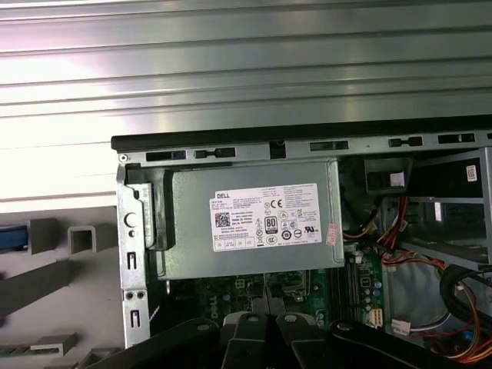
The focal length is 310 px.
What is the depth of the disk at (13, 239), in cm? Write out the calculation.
Real size: about 2.5 cm
Edges: (12, 227), (15, 251)
Size in pixels = sqrt((15 - 12)^2 + (251 - 227)^2) = 24 px
Distance from the camera = focal length * real size / size in pixels = 310 * 2.5 / 24 = 32.3 cm
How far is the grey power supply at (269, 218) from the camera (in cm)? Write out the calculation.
Real size: about 11.7 cm
Edges: (174, 225), (340, 213)
Size in pixels = sqrt((340 - 174)^2 + (225 - 213)^2) = 166 px
Distance from the camera = focal length * real size / size in pixels = 310 * 11.7 / 166 = 21.8 cm
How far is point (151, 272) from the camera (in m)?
0.21
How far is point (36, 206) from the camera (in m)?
0.36
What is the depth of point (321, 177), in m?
0.22
